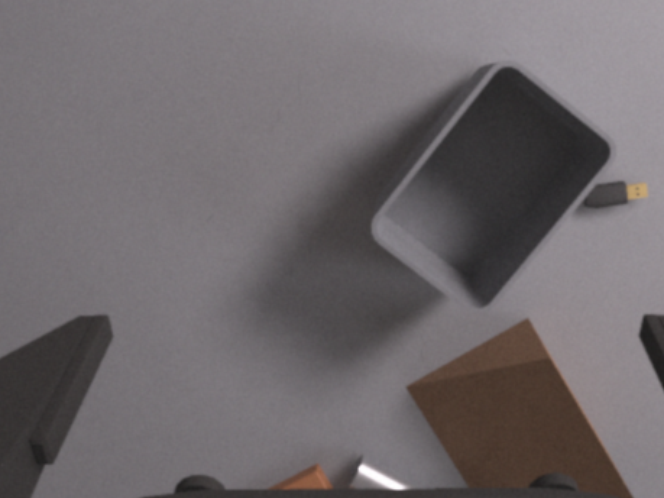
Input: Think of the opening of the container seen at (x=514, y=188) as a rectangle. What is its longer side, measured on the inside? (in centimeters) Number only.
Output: 10.9
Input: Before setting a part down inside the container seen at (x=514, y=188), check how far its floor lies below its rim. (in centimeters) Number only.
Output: 7.0
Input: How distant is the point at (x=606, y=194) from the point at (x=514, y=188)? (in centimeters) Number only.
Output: 5.4
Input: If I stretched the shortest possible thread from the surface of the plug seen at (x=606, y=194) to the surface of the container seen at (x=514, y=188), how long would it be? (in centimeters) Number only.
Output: 1.6
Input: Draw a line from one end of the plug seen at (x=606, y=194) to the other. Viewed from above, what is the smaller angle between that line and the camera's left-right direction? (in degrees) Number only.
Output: 9
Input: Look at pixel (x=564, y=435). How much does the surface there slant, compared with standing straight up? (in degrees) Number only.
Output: 53
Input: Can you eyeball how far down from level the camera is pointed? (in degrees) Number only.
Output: 76
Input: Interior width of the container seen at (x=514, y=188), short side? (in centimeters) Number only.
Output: 7.2
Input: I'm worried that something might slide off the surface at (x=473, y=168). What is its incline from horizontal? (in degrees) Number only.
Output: 0
